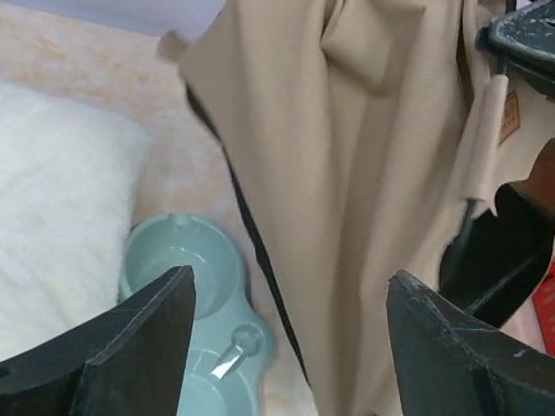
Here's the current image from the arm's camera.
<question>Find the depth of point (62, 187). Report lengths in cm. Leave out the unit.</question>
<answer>47.6</answer>
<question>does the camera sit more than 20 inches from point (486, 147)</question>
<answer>nope</answer>
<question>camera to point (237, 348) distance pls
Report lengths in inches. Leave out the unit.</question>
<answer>20.4</answer>
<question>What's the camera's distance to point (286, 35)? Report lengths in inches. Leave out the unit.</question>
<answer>13.4</answer>
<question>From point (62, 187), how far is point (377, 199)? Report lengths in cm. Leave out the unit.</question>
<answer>30.3</answer>
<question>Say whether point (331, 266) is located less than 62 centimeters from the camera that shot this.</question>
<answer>yep</answer>
